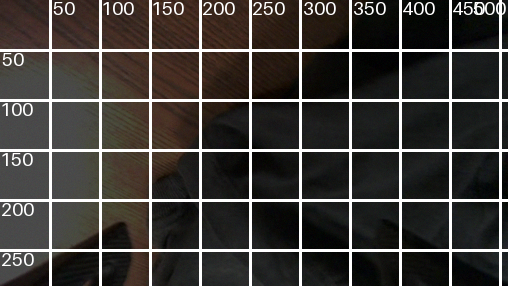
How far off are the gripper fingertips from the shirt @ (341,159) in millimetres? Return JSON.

{"estimate_mm": 73}

